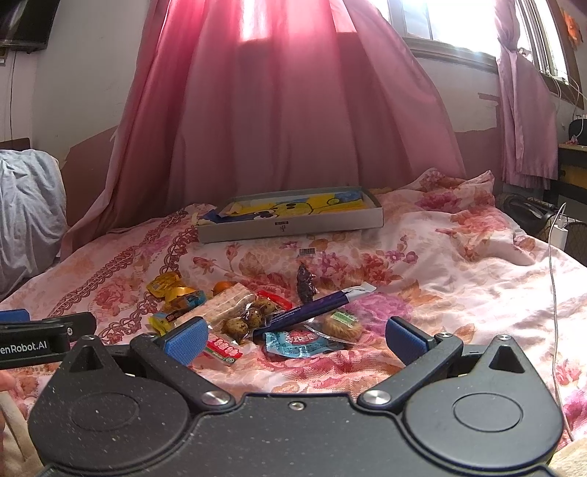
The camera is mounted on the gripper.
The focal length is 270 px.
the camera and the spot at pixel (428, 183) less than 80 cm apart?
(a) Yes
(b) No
a
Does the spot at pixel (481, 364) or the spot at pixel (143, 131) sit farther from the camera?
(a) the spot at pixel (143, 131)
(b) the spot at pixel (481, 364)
a
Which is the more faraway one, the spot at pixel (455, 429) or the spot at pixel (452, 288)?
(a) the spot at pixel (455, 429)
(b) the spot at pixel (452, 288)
b
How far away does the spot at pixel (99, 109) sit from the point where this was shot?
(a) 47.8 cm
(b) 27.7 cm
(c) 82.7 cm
c
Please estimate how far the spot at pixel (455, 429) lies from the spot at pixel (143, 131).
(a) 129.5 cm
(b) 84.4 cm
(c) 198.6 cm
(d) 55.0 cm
b
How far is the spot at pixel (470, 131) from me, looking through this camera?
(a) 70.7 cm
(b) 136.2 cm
a
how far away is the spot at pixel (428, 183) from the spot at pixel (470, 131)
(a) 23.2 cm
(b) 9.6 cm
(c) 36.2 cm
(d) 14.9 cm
c
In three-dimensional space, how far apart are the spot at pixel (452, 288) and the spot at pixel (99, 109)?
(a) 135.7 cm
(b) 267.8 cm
a
